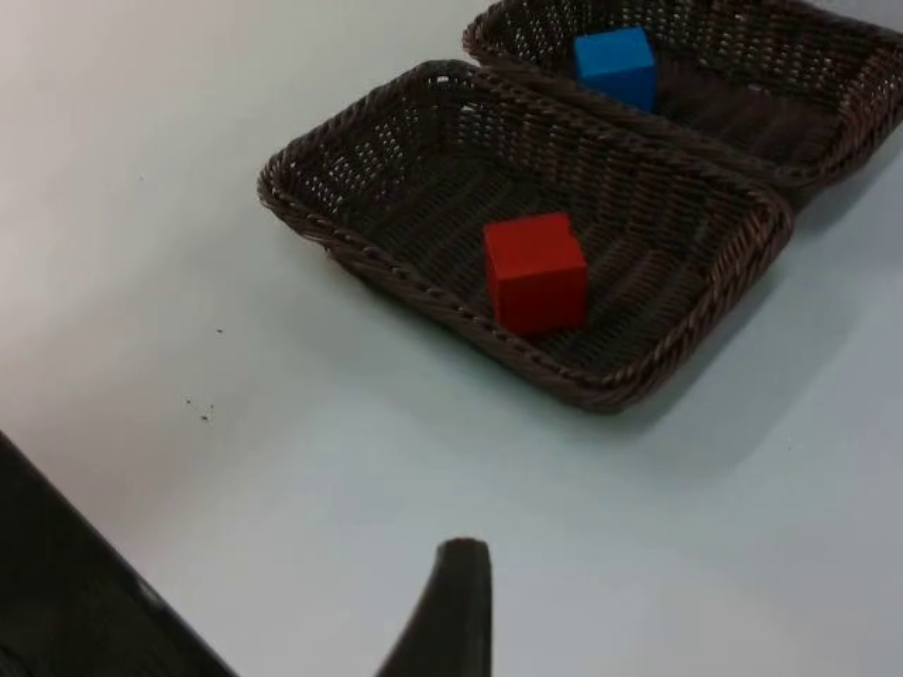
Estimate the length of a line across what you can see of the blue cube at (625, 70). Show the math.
Actual size ≈ 5.3 cm
Edges: (577, 77), (654, 67)
Size in pixels = √((654 − 577)² + (77 − 67)²) = 78 px
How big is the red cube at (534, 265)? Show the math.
Actual size ≈ 6.9 cm
Edges: (527, 217), (546, 332)
Size in pixels = √((546 − 527)² + (332 − 217)²) = 117 px
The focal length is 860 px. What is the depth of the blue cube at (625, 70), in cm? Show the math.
Depth = focal length × actual size ÷ size in pixels = 860 × 5.3 ÷ 78 = 58.4 cm
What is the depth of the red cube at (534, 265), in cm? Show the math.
Depth = focal length × actual size ÷ size in pixels = 860 × 6.9 ÷ 117 = 50.7 cm
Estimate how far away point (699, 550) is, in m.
0.43
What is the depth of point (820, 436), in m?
0.47
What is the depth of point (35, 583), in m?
0.44
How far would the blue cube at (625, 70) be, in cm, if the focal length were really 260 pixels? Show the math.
Depth = focal length × actual size ÷ size in pixels = 260 × 5.3 ÷ 78 = 17.7 cm
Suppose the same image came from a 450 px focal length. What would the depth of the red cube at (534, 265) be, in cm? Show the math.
Depth = focal length × actual size ÷ size in pixels = 450 × 6.9 ÷ 117 = 26.5 cm
